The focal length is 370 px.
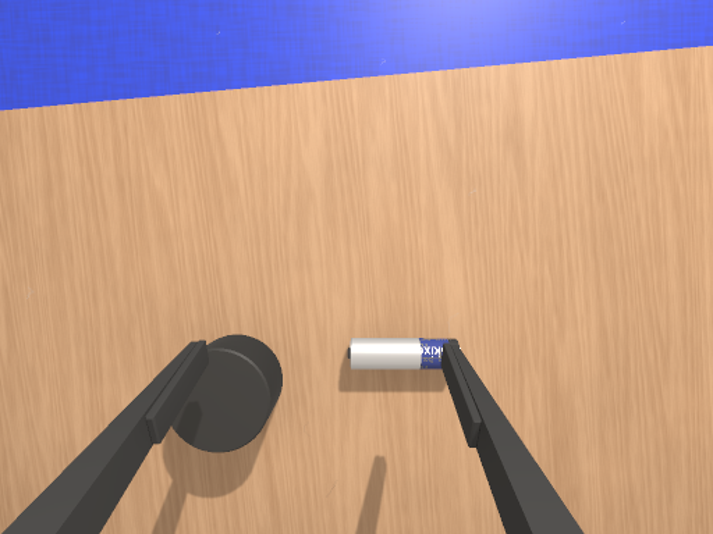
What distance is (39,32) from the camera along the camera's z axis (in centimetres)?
17.8

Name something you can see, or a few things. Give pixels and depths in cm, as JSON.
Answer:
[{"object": "battery", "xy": [397, 353], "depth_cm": 16.9}, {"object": "cylinder", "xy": [231, 395], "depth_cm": 15.5}]

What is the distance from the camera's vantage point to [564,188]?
180 mm

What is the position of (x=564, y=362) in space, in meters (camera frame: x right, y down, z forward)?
(0.102, 0.047, 0.183)

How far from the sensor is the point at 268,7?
0.178m

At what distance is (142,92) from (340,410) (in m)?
0.182

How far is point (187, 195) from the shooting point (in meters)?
0.180

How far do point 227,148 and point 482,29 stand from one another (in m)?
0.134

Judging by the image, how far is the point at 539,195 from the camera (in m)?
0.180

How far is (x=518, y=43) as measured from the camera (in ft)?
0.587

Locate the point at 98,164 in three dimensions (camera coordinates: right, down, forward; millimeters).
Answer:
(-124, -49, 179)

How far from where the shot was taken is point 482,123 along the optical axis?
0.587ft

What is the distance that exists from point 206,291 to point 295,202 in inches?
2.41

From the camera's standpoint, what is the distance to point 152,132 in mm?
179

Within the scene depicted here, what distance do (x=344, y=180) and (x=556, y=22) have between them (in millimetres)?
126
